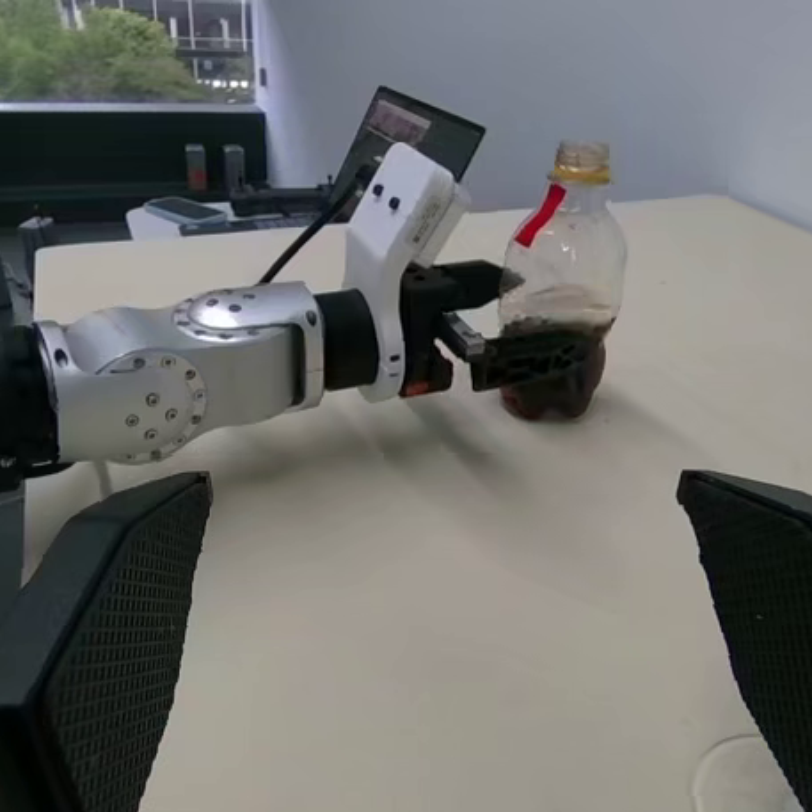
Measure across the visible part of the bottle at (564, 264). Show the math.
Real size ≈ 15.3 cm
Opposite edges: (546, 418), (579, 144)
Size in the image = sqrt((579 - 546)^2 + (418 - 144)^2) = 276 px
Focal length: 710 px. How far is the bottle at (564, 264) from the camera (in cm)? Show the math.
Depth = focal length * real size / size in the image = 710 * 15.3 / 276 = 39.4 cm
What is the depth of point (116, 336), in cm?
28.4
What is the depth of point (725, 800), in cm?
23.4
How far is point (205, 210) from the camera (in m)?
1.046
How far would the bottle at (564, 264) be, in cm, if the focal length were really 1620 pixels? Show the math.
Depth = focal length * real size / size in the image = 1620 * 15.3 / 276 = 89.8 cm
